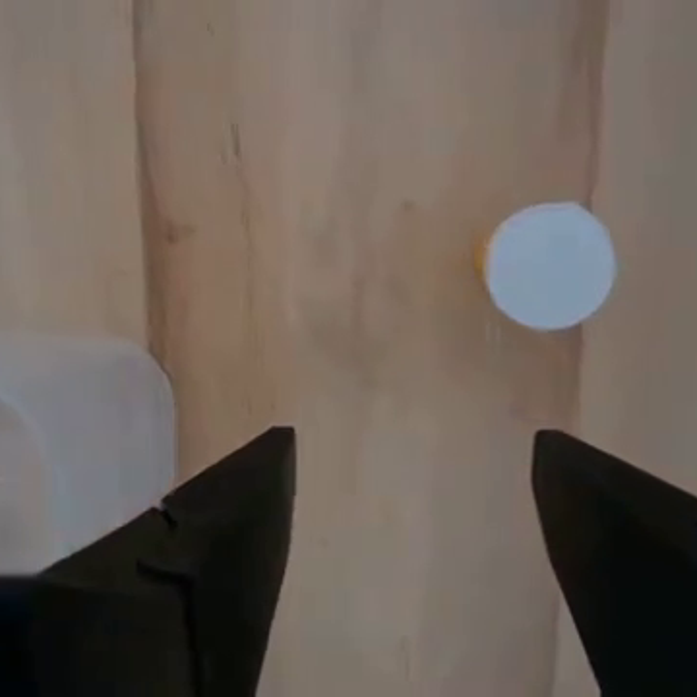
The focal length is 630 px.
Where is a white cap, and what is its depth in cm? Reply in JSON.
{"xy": [548, 264], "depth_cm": 13.1}
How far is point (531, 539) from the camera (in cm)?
20.7
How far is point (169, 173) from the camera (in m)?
0.195
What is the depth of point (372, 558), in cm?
21.2
